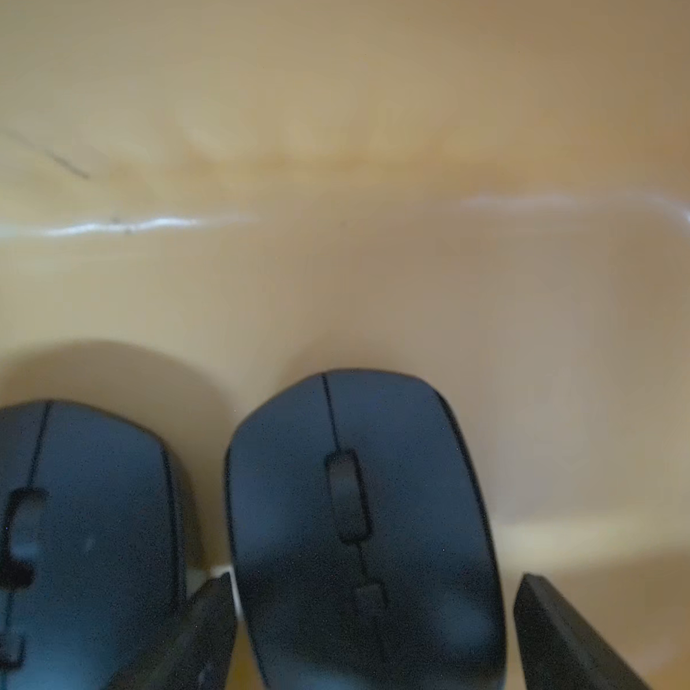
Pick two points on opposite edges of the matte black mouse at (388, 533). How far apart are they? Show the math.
Actual size ≈ 5.5 cm
Edge pixels: (232, 554), (486, 520)
Size in the image = √((486 − 232)² + (554 − 520)²) = 256 px
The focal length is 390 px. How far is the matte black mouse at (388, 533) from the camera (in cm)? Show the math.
Depth = focal length × actual size ÷ size in the image = 390 × 5.5 ÷ 256 = 8.4 cm
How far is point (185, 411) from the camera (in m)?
0.099
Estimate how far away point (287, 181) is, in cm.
9.3
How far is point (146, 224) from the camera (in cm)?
9.1
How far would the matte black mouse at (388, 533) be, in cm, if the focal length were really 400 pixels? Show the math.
Depth = focal length × actual size ÷ size in the image = 400 × 5.5 ÷ 256 = 8.6 cm
